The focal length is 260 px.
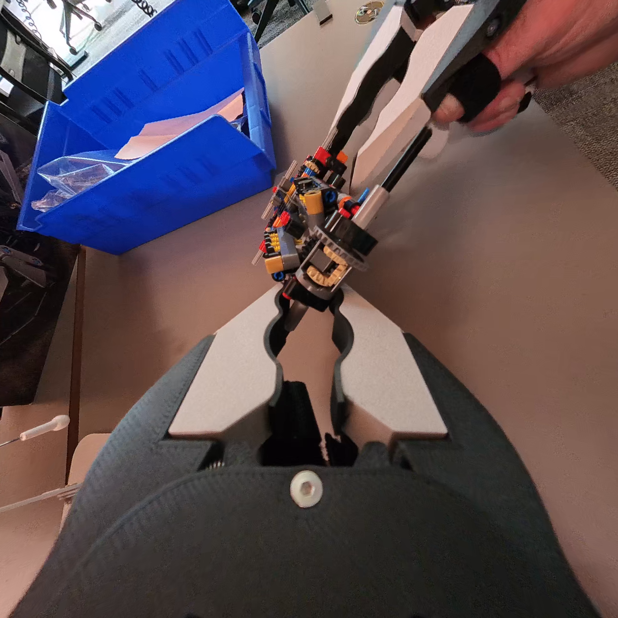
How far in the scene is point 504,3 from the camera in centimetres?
11.8

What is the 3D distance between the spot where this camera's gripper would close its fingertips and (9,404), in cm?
47.1

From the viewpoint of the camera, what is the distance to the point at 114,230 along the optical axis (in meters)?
0.33

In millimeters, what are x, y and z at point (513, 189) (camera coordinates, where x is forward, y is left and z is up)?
(212, -167, 98)

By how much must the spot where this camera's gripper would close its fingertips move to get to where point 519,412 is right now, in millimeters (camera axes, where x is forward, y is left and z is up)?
(25, -143, -86)

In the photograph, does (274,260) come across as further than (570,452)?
No

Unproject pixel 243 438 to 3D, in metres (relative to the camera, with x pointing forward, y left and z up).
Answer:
(0.066, 0.017, -0.033)

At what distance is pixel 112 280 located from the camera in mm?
375

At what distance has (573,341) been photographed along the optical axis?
0.575ft

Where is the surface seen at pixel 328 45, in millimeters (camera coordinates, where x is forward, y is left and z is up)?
(333, -25, 339)

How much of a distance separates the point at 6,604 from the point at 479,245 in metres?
0.63

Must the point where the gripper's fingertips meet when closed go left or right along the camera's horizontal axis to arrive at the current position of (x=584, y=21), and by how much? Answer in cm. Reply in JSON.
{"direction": "right", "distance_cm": 14.2}

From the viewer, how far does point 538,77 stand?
0.17m

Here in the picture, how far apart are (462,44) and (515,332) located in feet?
0.58

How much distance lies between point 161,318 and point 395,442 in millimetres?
330

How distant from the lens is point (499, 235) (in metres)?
0.21

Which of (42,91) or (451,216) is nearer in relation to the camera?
(451,216)

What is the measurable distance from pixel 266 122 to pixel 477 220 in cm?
23.9

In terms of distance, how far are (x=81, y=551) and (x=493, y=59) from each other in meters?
0.25

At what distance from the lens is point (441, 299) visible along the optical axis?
0.21 m

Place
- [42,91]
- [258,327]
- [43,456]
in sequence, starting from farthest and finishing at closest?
1. [42,91]
2. [43,456]
3. [258,327]

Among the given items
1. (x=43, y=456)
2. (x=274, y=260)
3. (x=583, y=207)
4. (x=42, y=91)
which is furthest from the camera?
(x=42, y=91)

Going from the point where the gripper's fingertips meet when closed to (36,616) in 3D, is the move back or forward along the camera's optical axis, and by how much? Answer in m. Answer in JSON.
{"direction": "back", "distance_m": 0.113}

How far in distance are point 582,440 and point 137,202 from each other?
0.43 m

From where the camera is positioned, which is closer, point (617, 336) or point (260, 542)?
point (260, 542)

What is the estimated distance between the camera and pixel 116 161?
0.980 ft

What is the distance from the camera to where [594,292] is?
0.583ft
